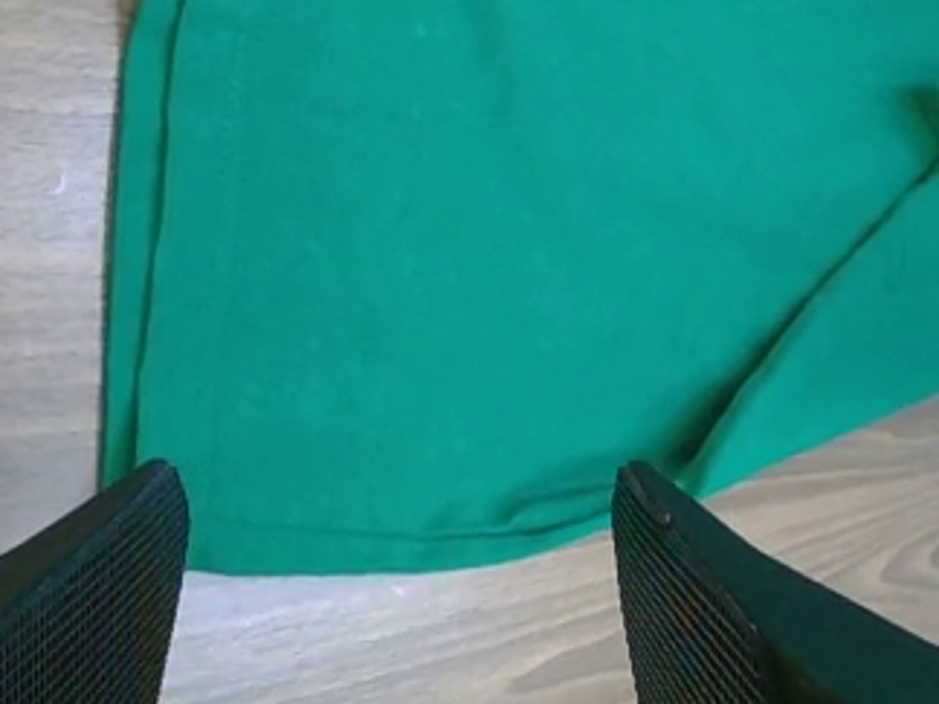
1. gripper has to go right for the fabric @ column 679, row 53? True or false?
true
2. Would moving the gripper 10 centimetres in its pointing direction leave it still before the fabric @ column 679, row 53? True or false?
true
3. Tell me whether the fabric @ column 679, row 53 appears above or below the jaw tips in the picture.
above
